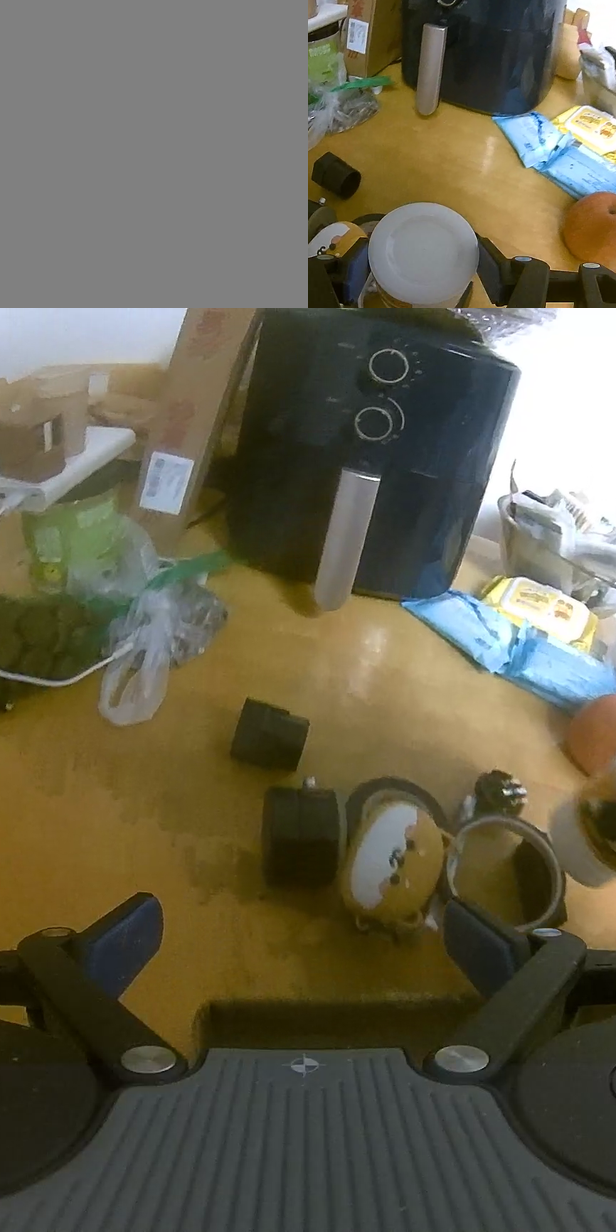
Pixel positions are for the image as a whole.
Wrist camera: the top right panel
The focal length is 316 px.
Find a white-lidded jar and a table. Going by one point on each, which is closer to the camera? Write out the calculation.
White-lidded jar: at (423, 255), depth ≈ 13.3 cm
Table: at (428, 163), depth ≈ 42.1 cm
Compare the depths: 13.3 < 42.1
Closer to the camera: white-lidded jar
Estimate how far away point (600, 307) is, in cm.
6.3
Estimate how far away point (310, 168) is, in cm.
41.2
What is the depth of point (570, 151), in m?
0.38
